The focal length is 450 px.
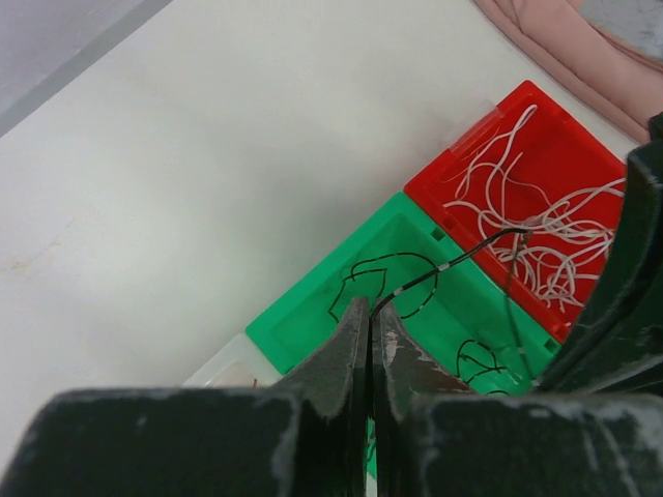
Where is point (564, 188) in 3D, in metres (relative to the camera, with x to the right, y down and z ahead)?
(0.169, -0.043, 0.309)

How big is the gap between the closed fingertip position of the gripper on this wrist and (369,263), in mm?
139

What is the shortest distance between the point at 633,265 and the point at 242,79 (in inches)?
12.86

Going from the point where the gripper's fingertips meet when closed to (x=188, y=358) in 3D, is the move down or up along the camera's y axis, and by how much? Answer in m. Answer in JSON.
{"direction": "down", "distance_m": 0.056}

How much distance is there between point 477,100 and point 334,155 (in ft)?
0.43

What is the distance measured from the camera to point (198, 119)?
0.36 m

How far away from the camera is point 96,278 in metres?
0.33

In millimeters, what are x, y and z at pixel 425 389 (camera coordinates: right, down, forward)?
(16, 24, 74)

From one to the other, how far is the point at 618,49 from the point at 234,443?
0.46m

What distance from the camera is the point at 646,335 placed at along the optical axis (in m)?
0.12

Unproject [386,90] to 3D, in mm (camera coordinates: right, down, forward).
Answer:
(47, -131, 368)

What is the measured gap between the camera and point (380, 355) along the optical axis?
0.310 ft

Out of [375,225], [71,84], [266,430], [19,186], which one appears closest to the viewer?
[266,430]

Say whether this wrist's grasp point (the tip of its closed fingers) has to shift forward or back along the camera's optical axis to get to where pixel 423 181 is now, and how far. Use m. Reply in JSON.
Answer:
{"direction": "forward", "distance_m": 0.113}

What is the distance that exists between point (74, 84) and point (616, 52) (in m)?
0.45

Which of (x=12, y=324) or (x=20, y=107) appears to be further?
(x=20, y=107)

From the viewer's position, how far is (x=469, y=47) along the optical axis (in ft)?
1.25

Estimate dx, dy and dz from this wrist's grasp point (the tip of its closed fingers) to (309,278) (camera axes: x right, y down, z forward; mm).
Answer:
(-25, -3, 99)

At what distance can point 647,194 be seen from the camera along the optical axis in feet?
0.37

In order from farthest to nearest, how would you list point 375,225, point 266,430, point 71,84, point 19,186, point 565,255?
1. point 71,84
2. point 19,186
3. point 565,255
4. point 375,225
5. point 266,430

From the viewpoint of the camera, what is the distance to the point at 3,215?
342mm

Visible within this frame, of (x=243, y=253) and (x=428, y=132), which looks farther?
(x=428, y=132)

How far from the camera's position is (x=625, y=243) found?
0.13 metres

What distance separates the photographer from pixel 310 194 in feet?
1.13

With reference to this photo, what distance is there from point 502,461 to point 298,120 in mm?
353

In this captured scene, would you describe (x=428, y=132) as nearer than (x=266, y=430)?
No

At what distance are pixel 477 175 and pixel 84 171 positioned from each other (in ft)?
0.97
